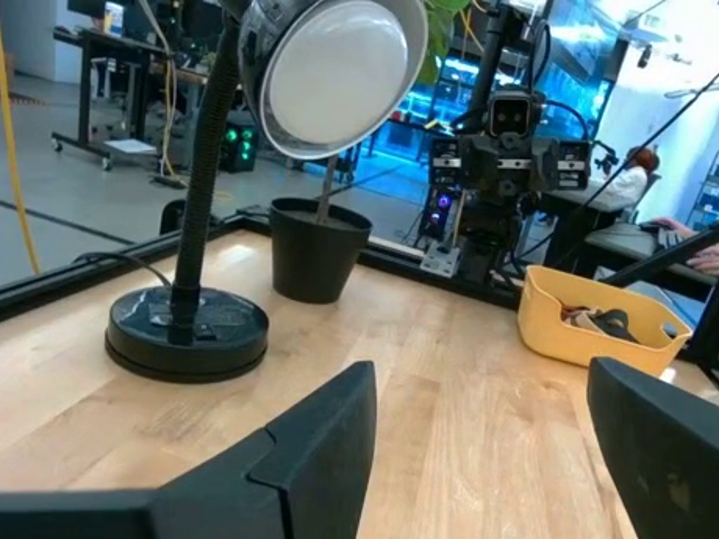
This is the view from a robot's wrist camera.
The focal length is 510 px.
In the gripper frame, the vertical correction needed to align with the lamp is 8.0 cm up.
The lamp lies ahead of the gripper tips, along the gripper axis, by 21.9 cm.
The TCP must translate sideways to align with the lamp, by 7.4 cm to the left.
